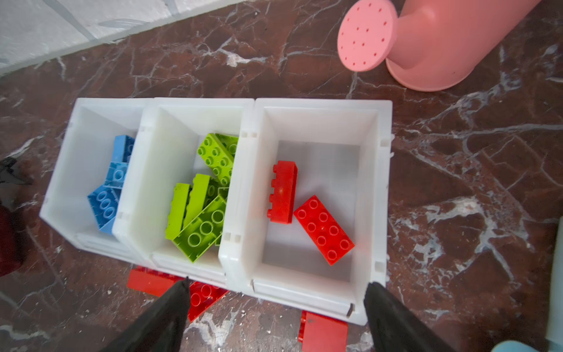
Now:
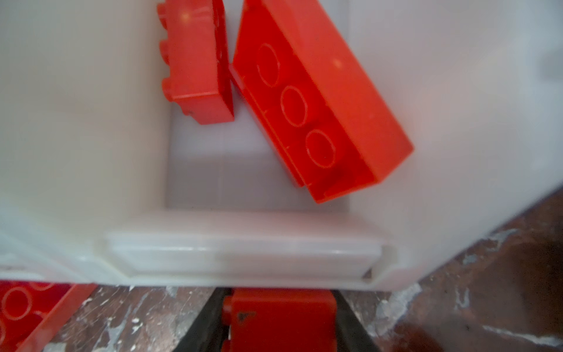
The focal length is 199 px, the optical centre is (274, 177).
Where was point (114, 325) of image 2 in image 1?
[233, 311]
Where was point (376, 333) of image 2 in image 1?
[359, 349]
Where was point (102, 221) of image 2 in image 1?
[251, 271]
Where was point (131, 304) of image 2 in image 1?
[242, 303]
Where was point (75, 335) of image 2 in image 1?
[217, 311]
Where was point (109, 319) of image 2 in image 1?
[232, 308]
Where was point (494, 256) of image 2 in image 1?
[434, 324]
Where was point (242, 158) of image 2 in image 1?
[298, 243]
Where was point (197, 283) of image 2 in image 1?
[278, 301]
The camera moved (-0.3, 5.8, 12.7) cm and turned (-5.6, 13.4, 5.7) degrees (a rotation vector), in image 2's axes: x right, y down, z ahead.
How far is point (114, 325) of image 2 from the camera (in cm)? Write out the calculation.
In image 1: (233, 311)
Lens distortion: small, but non-square pixels can throw off triangulation
Estimated depth ≈ 10.7 cm
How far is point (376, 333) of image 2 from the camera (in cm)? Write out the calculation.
In image 1: (359, 349)
Lens distortion: small, but non-square pixels can throw off triangulation
Estimated depth ≈ 10.5 cm
